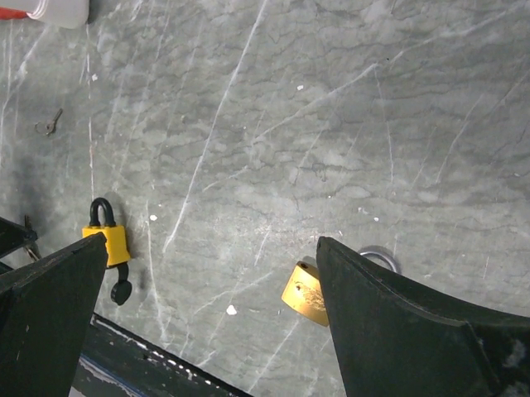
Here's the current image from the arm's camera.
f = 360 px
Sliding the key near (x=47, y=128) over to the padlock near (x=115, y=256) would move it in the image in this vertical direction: down.
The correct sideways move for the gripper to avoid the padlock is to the right.
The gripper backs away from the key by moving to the right.
